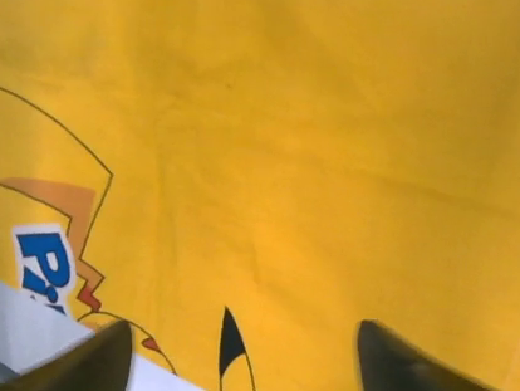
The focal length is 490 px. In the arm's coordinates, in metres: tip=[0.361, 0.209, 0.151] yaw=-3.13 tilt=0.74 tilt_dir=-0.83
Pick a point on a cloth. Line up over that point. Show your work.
Cloth: at (244, 157)
Going straight down, the gripper lands at: (384, 222)
Error right in the image: about -0.089 m
Error up in the image: about 0.027 m
Image right, in the arm's axes = (cos(yaw), sin(yaw)) = (cos(-3.13), sin(-3.13)) = (-1.000, -0.012)
Image up, in the arm's axes = (-sin(yaw), cos(yaw)) = (0.012, -1.000)
Move = error right * image right + error up * image up = -0.089 * (-1.000, -0.012) + 0.027 * (0.012, -1.000) = (0.089, -0.026) m
New position = tip + move = (0.361, 0.209) + (0.089, -0.026) = (0.450, 0.183) m
Length of the move = sqrt(0.089^2 + (-0.026)^2) = 0.093 m
Lined up already (within 0.02 m)? 0.093 >= 0.02, so no
